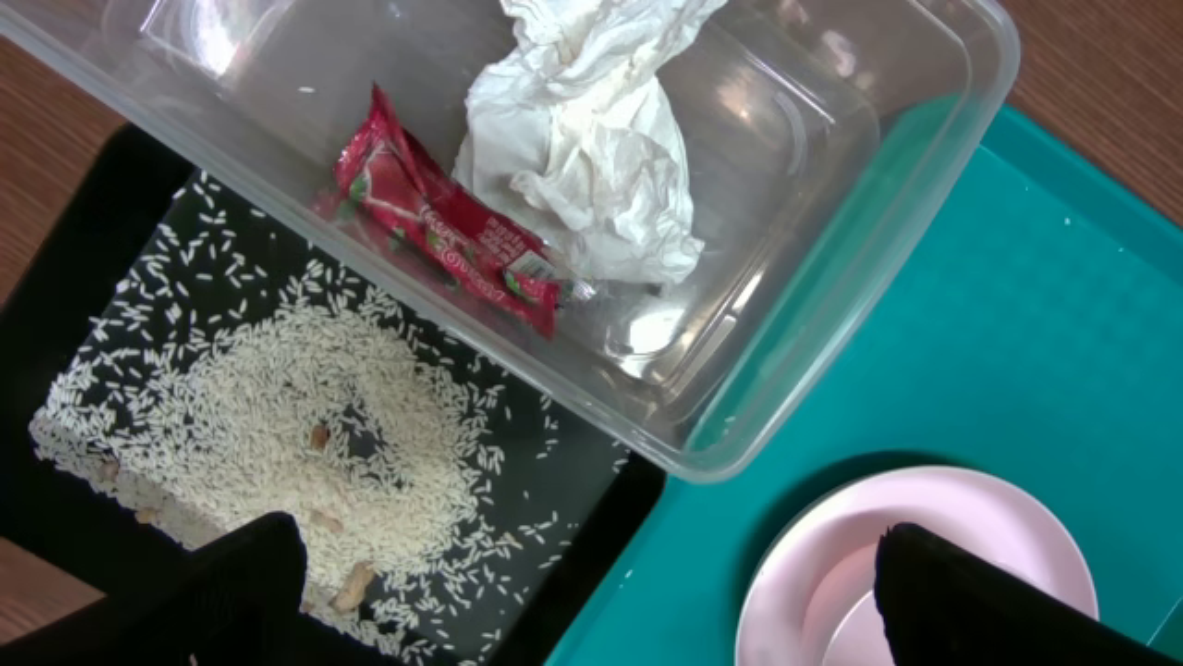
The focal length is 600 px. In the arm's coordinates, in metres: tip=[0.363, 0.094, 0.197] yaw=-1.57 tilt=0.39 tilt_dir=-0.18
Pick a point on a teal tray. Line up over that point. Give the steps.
Teal tray: pixel (1004, 376)
Where the gripper would land: (566, 414)
Gap right in the picture ≈ 0.230 m
Gap up in the picture ≈ 0.000 m
Picture right, in the arm's axes = (cos(yaw), sin(yaw)) = (cos(-1.57), sin(-1.57)) = (0.001, -1.000)
Picture up, in the arm's axes = (-sin(yaw), cos(yaw)) = (1.000, 0.001)
Move = gap right × picture right + gap up × picture up = 0.230 × (0.001, -1.000) + 0.000 × (1.000, 0.001) = (0.000, -0.230) m
Target = tip + move = (0.363, 0.094) + (0.000, -0.230) = (0.363, -0.136) m
Length of the move = √(0.000² + (-0.230)²) = 0.230 m
Already lined up (within 0.02 m)? 0.230 ≥ 0.02, so no
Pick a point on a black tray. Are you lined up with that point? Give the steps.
Black tray: pixel (67, 524)
Where the gripper would land: (566, 414)
Gap right in the picture ≈ -0.236 m
Gap up in the picture ≈ -0.075 m
Picture right, in the arm's axes = (cos(yaw), sin(yaw)) = (cos(-1.57), sin(-1.57)) = (0.001, -1.000)
Picture up, in the arm's axes = (-sin(yaw), cos(yaw)) = (1.000, 0.001)
Move = gap right × picture right + gap up × picture up = -0.236 × (0.001, -1.000) + (-0.075) × (1.000, 0.001) = (-0.075, 0.236) m
Target = tip + move = (0.363, 0.094) + (-0.075, 0.236) = (0.288, 0.330) m
Length of the move = √((-0.075)² + 0.236²) = 0.248 m
Lined up (within 0.02 m)? 0.248 ≥ 0.02, so no
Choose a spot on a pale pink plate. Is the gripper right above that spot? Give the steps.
Pale pink plate: pixel (810, 626)
Where the gripper would land: (566, 414)
Gap right in the picture ≈ 0.132 m
Gap up in the picture ≈ -0.132 m
Picture right, in the arm's axes = (cos(yaw), sin(yaw)) = (cos(-1.57), sin(-1.57)) = (0.001, -1.000)
Picture up, in the arm's axes = (-sin(yaw), cos(yaw)) = (1.000, 0.001)
Move = gap right × picture right + gap up × picture up = 0.132 × (0.001, -1.000) + (-0.132) × (1.000, 0.001) = (-0.132, -0.132) m
Target = tip + move = (0.363, 0.094) + (-0.132, -0.132) = (0.231, -0.038) m
Length of the move = √((-0.132)² + (-0.132)²) = 0.187 m
Lined up (within 0.02 m)? 0.187 ≥ 0.02, so no
